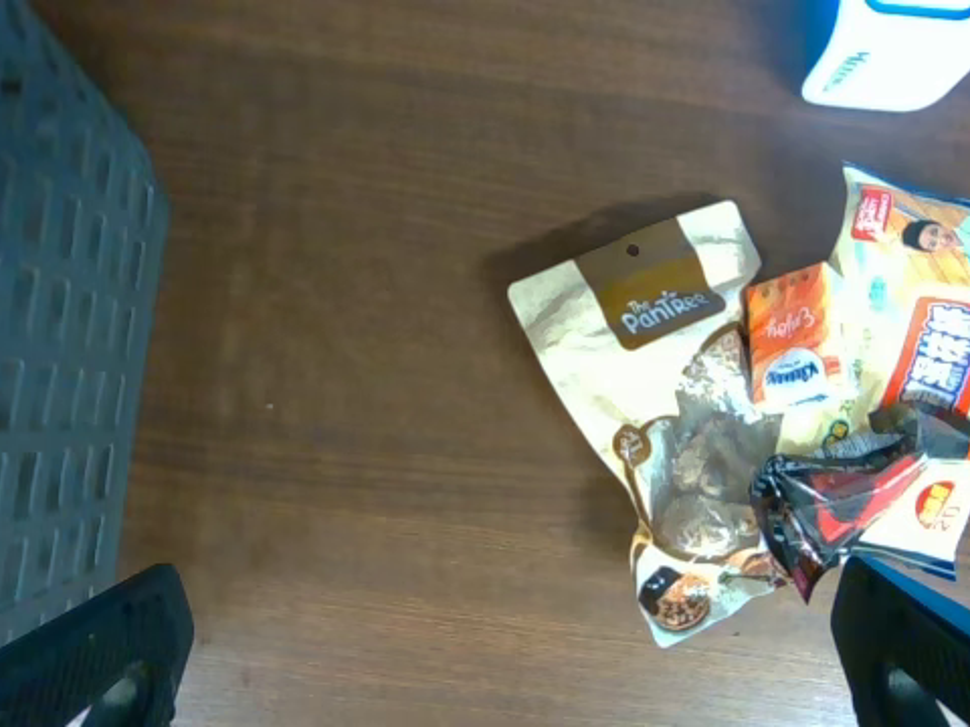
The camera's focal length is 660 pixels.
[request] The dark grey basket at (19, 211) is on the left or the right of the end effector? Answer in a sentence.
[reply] Horizontally, the dark grey basket at (19, 211) is offset from the gripper to the left.
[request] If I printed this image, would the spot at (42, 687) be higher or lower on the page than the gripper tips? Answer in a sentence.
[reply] In the image, the spot at (42, 687) appears lower than the gripper tips.
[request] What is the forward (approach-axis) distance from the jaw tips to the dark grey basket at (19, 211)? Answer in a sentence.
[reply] Looking down the gripper's axis, the fingertips are behind the dark grey basket at (19, 211) by 18.4 centimeters.
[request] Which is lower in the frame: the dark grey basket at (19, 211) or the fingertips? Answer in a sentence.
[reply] In the frame, the fingertips appear lower than the dark grey basket at (19, 211).
